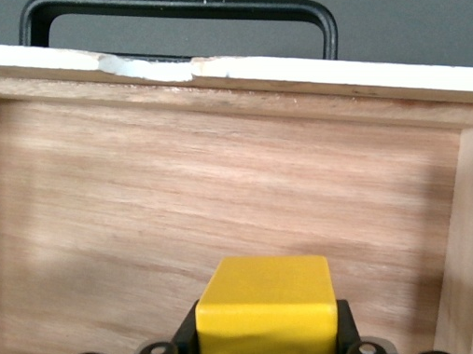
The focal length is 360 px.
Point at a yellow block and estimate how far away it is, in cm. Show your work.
Location: (265, 308)
Edges: (199, 337), (335, 337)
Size in pixels = 335 - 199 = 136 px
Physical size: about 4.8 cm
Depth = focal length * physical size / size in pixels = 360 * 4.8 / 136 = 12.7 cm
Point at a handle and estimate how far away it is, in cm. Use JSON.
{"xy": [44, 7], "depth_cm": 18.7}
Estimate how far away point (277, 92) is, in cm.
18.7
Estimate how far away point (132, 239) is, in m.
0.247
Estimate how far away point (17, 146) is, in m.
0.241
